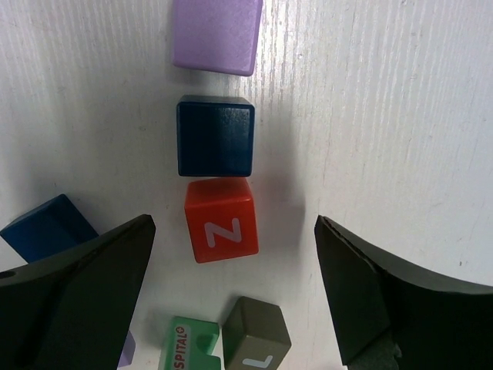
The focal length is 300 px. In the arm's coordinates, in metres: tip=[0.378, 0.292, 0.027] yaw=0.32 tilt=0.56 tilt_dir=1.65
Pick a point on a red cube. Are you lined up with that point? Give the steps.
Red cube: at (221, 220)
Going straight down, the gripper lands at: (233, 223)
Gap right in the picture ≈ -0.006 m
Gap up in the picture ≈ 0.009 m
Picture right, in the arm's axes = (cos(yaw), sin(yaw)) = (cos(0.32), sin(0.32)) = (0.949, 0.315)
Picture up, in the arm's axes = (-sin(yaw), cos(yaw)) = (-0.315, 0.949)
Move = gap right · picture right + gap up · picture up = -0.006 · (0.949, 0.315) + 0.009 · (-0.315, 0.949) = (-0.009, 0.007) m
New position = tip + move = (0.378, 0.292) + (-0.009, 0.007) = (0.369, 0.299) m
Length of the move = √((-0.009)² + 0.007²) = 0.011 m
Lined up (within 0.02 m)? 0.011 < 0.02, so yes
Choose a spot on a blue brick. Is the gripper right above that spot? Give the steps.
Blue brick: at (48, 227)
Going straight down, the gripper lands at: (233, 223)
Gap right in the picture ≈ -0.086 m
Gap up in the picture ≈ 0.002 m
Picture right, in the arm's axes = (cos(yaw), sin(yaw)) = (cos(0.32), sin(0.32)) = (0.949, 0.315)
Picture up, in the arm's axes = (-sin(yaw), cos(yaw)) = (-0.315, 0.949)
Move = gap right · picture right + gap up · picture up = -0.086 · (0.949, 0.315) + 0.002 · (-0.315, 0.949) = (-0.082, -0.025) m
New position = tip + move = (0.378, 0.292) + (-0.082, -0.025) = (0.296, 0.267) m
Length of the move = √((-0.082)² + (-0.025)²) = 0.086 m
Lined up (within 0.02 m)? 0.086 ≥ 0.02, so no
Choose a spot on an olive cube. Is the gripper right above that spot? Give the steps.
Olive cube: at (256, 333)
Going straight down, the gripper lands at: (233, 223)
Gap right in the picture ≈ 0.011 m
Gap up in the picture ≈ -0.060 m
Picture right, in the arm's axes = (cos(yaw), sin(yaw)) = (cos(0.32), sin(0.32)) = (0.949, 0.315)
Picture up, in the arm's axes = (-sin(yaw), cos(yaw)) = (-0.315, 0.949)
Move = gap right · picture right + gap up · picture up = 0.011 · (0.949, 0.315) + (-0.060) · (-0.315, 0.949) = (0.029, -0.053) m
New position = tip + move = (0.378, 0.292) + (0.029, -0.053) = (0.407, 0.239) m
Length of the move = √(0.029² + (-0.053)²) = 0.060 m
Lined up (within 0.02 m)? 0.060 ≥ 0.02, so no
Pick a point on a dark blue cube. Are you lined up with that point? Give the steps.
Dark blue cube: at (215, 136)
Going straight down, the gripper lands at: (233, 223)
Gap right in the picture ≈ -0.009 m
Gap up in the picture ≈ 0.046 m
Picture right, in the arm's axes = (cos(yaw), sin(yaw)) = (cos(0.32), sin(0.32)) = (0.949, 0.315)
Picture up, in the arm's axes = (-sin(yaw), cos(yaw)) = (-0.315, 0.949)
Move = gap right · picture right + gap up · picture up = -0.009 · (0.949, 0.315) + 0.046 · (-0.315, 0.949) = (-0.023, 0.041) m
New position = tip + move = (0.378, 0.292) + (-0.023, 0.041) = (0.355, 0.333) m
Length of the move = √((-0.023)² + 0.041²) = 0.047 m
Lined up (within 0.02 m)? 0.047 ≥ 0.02, so no
